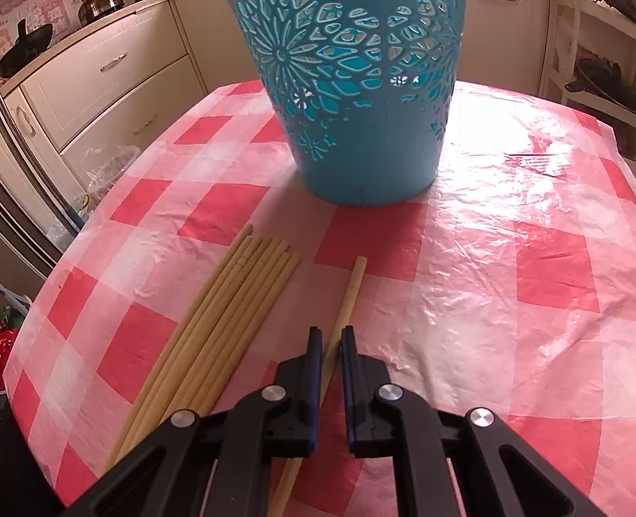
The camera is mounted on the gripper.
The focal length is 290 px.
[INFO] worktop pixel: [499, 280]
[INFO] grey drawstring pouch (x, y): Can't see any grey drawstring pouch.
[INFO] nearer of the surface at [513, 83] and the single chopstick: single chopstick
[INFO] camera range to the surface at [360, 123] (m): 0.12
